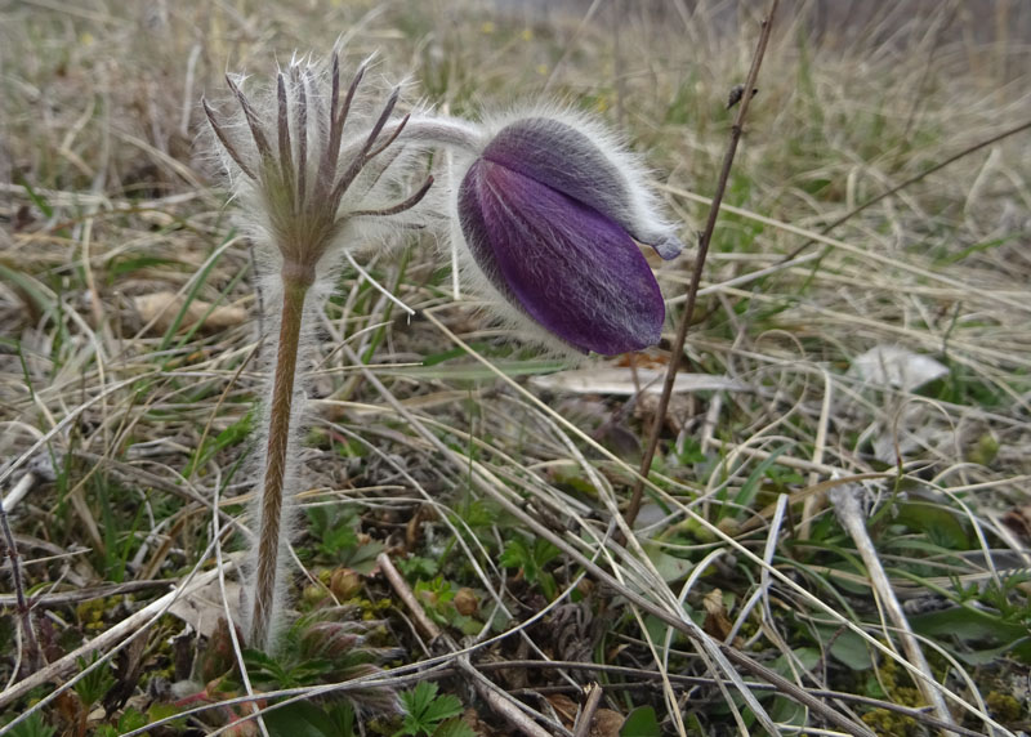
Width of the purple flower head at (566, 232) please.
29 millimetres

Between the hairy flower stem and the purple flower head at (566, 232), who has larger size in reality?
the hairy flower stem

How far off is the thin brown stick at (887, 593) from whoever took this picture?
201 millimetres

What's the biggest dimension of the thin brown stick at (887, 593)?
51 millimetres

